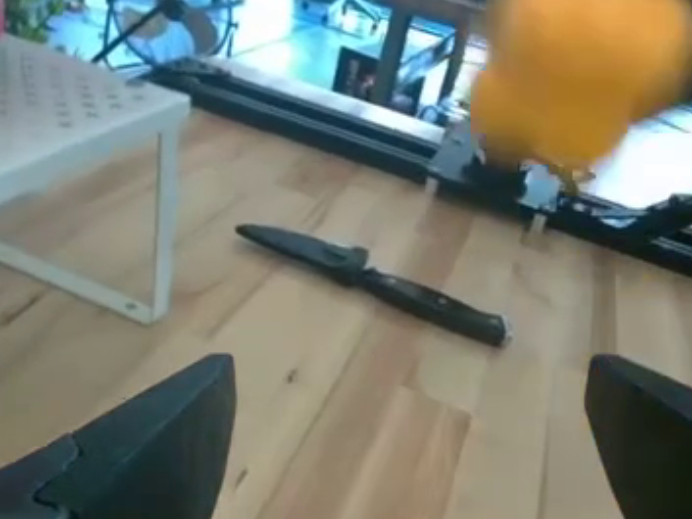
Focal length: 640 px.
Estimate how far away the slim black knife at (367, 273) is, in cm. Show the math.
Physical span ≈ 18.8 cm
Edges: (271, 227), (508, 340)
Apparent span = √((508 - 271)² + (340 - 227)²) = 263 px
Distance = focal length · physical span / apparent span = 640 · 18.8 / 263 = 45.7 cm
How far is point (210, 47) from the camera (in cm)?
298.5
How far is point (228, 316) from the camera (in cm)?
39.1
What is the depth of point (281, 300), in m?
0.42
